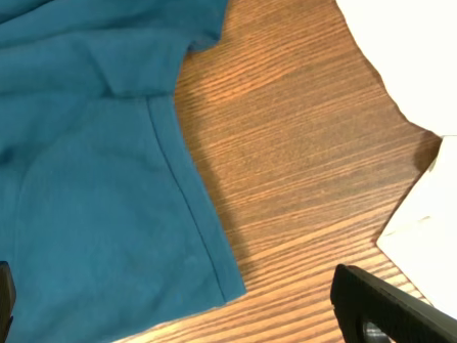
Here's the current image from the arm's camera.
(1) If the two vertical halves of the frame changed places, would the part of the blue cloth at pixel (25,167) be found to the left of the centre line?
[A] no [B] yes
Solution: [A] no
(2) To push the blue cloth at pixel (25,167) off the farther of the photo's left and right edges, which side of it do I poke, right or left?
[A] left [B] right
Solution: [A] left
